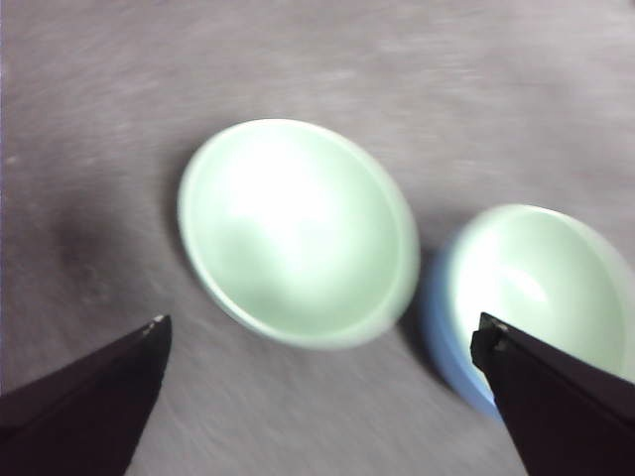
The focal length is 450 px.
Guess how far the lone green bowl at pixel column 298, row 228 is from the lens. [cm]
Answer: 31 centimetres.
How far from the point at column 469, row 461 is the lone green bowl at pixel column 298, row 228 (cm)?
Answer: 19 centimetres.
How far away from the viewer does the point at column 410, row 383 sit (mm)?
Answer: 305 millimetres.
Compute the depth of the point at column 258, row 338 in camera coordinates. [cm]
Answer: 28 centimetres.
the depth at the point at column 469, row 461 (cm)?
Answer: 30 centimetres.
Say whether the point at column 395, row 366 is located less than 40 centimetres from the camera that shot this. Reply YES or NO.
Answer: YES.
